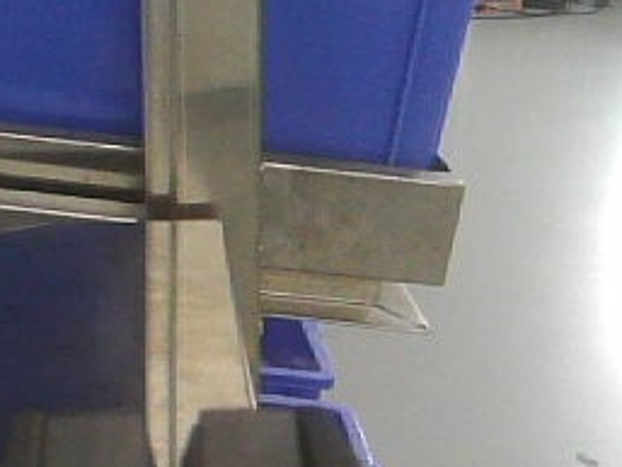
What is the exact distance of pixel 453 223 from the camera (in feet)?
2.391

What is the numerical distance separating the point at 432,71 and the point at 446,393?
4.215 feet

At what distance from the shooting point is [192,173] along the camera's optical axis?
0.648 meters

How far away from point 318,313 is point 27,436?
2.088 feet

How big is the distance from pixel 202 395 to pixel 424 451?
1.366m

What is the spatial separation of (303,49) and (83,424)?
2.004 feet

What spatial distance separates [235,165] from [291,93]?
3.40 inches

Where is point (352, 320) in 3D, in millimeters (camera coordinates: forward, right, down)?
(748, 25, 53)

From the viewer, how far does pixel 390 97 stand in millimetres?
726

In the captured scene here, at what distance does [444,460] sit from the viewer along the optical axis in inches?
69.85

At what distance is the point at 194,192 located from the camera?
652 millimetres

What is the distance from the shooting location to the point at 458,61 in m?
0.730

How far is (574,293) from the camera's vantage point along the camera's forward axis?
2325 millimetres

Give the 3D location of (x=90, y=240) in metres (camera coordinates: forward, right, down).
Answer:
(0.615, -0.114, 0.004)

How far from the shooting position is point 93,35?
2.249 ft

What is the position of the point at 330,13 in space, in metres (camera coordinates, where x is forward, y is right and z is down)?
(0.701, 0.011, -0.129)

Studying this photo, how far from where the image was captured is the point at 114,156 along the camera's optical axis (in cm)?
68.1

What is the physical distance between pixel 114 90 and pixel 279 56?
99 millimetres
